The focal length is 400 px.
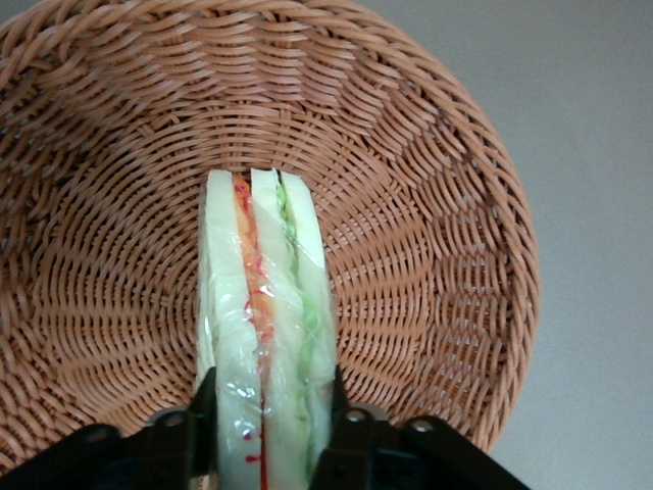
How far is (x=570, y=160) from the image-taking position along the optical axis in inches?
9.38

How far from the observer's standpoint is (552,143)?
0.235m

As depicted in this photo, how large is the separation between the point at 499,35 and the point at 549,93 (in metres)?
0.045

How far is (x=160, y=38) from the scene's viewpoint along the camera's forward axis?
163 millimetres

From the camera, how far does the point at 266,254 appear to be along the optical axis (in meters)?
0.150

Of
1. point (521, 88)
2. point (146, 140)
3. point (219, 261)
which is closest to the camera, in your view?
point (219, 261)

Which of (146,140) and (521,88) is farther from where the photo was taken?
(521,88)

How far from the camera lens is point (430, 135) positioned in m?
0.187

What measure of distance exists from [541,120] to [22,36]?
0.254 m

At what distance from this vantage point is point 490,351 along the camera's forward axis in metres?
0.204

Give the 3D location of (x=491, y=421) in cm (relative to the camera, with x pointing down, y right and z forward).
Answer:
(8.6, 8.2, 19.8)

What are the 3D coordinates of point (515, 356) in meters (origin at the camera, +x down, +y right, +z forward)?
(0.052, 0.092, 0.193)

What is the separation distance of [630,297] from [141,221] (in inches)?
11.98

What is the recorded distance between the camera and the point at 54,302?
0.206 meters

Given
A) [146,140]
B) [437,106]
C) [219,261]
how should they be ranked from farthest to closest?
[146,140]
[437,106]
[219,261]

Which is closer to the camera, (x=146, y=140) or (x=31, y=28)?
(x=31, y=28)

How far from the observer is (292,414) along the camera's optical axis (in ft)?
0.422

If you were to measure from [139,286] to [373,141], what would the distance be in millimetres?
146

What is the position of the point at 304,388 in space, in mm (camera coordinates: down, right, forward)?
(47, -8, 134)

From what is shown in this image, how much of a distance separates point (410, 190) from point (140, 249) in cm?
14.8

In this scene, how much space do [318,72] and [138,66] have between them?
8.0cm

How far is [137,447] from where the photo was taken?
0.106 meters
